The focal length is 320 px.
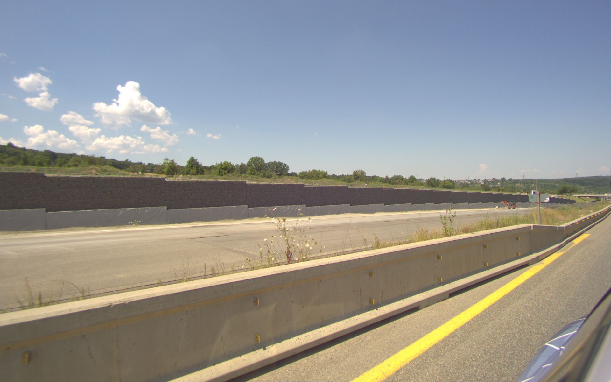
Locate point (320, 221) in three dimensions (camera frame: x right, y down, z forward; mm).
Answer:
(2202, 3704, 35640)

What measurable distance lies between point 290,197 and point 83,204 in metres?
24.6

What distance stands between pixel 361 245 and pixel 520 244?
1229 cm

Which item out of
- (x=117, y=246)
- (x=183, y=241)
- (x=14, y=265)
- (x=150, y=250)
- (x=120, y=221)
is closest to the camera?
(x=14, y=265)

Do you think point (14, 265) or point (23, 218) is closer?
point (14, 265)

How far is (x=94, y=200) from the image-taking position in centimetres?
2960

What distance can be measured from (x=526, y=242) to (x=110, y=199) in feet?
109

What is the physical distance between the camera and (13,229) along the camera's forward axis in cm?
2567

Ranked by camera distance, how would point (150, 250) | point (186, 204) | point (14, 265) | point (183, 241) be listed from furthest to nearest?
point (186, 204) > point (183, 241) > point (150, 250) > point (14, 265)

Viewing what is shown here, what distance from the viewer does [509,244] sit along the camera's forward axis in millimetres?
6094

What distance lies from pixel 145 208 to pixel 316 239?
20551mm

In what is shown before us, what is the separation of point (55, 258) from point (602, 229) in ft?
74.4

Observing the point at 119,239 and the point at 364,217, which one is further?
the point at 364,217

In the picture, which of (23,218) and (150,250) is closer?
(150,250)

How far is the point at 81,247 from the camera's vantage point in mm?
17220

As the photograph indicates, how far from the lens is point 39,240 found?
20.1 metres

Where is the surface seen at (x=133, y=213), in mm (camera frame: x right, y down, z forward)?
(-16762, 2544, 31511)

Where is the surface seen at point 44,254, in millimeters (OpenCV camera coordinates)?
(-12337, 3109, 15150)

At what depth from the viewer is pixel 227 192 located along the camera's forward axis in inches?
1519

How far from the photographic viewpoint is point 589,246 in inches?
335

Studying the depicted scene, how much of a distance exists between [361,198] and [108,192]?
38.6m

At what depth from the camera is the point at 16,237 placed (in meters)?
21.7

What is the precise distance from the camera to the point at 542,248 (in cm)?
719
